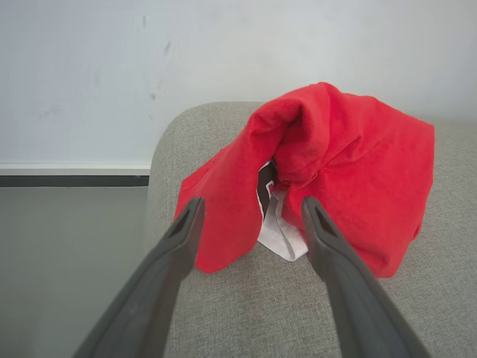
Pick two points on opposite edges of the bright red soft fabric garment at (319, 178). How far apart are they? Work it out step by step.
True span ≈ 19.9 cm
Opposite edges: (190, 175), (431, 182)
Span in pixels = √((431 - 190)² + (182 - 175)²) = 241 px
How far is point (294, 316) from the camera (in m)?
0.162
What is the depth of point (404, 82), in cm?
49.4
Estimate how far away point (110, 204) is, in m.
0.555
